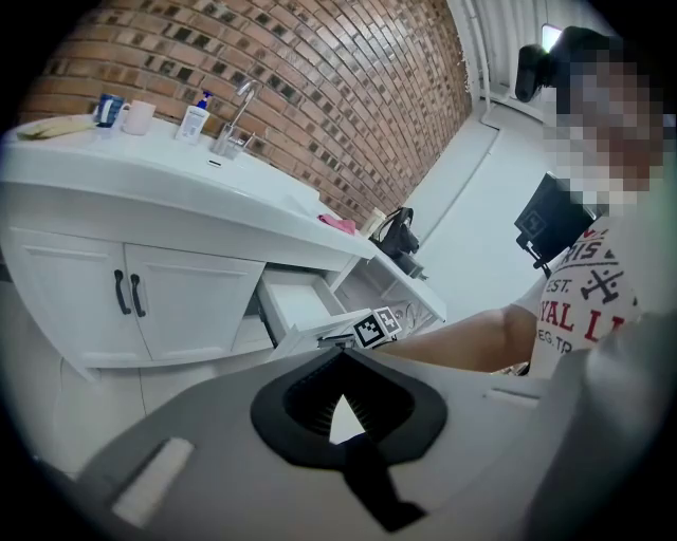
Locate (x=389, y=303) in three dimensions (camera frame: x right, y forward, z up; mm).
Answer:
(322, 1036, -245)

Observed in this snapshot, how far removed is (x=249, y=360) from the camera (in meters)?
0.672

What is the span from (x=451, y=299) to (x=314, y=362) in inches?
57.73

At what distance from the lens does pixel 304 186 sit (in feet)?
2.694

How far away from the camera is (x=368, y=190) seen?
1.152m

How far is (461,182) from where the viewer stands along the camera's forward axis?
121.4 cm

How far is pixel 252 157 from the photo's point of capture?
592 millimetres

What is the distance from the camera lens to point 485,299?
102.7cm

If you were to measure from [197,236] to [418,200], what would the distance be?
5.666 feet

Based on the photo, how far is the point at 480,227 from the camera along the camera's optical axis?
1100mm

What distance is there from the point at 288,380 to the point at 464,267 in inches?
59.91

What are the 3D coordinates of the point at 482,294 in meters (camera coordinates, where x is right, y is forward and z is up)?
(1.146, 1.042, -0.219)

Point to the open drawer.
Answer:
[297, 301]

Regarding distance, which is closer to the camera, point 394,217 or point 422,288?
point 422,288

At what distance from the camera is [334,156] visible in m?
0.819

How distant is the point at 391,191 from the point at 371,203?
242 mm

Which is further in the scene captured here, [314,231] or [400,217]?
[400,217]

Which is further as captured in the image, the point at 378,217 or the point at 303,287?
the point at 378,217
